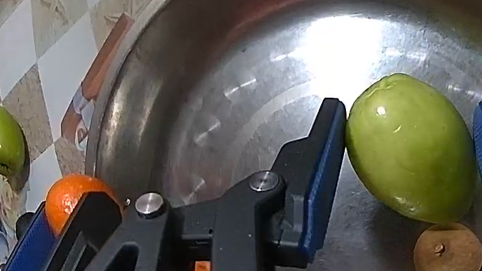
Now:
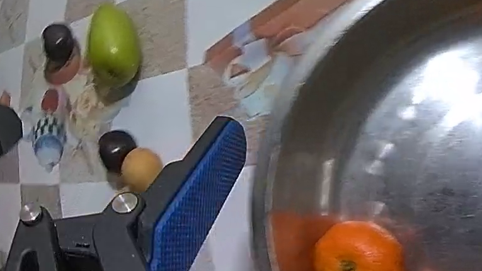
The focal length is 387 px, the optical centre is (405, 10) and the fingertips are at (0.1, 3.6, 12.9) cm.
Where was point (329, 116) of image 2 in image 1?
[140, 160]
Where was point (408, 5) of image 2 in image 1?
[176, 31]
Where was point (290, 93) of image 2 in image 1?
[94, 149]
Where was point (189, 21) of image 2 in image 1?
[46, 100]
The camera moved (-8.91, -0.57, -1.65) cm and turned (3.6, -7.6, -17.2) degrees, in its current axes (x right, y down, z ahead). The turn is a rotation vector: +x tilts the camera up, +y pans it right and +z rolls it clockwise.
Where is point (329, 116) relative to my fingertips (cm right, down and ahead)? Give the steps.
Same point in image 1: (140, 160)
Lens distortion: too large to triangulate
Depth ≈ 16.7 cm
Right of the camera ≈ -3.4 cm
Down from the camera ≈ 4.8 cm
From the fingertips = (right, down, depth) - fingertips = (-3.4, 4.8, 16.7) - (0.1, 3.6, 12.9) = (-3.5, 1.2, 3.8) cm
Between the fingers? no
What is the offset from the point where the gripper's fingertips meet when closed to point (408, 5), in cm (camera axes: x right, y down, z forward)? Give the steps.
Same point in image 1: (176, 31)
Lens distortion: too large to triangulate
Depth ≈ 17.6 cm
Right of the camera = (x - centre x) × depth / focal length = (408 - 405) × 17.6 / 387 = 0.1 cm
Down from the camera = (y - centre y) × depth / focal length = (5 - 10) × 17.6 / 387 = -0.2 cm
From the fingertips = (right, down, depth) - fingertips = (0.1, -0.2, 17.6) - (0.1, 3.6, 12.9) = (0.0, -3.8, 4.7) cm
Between the fingers? no
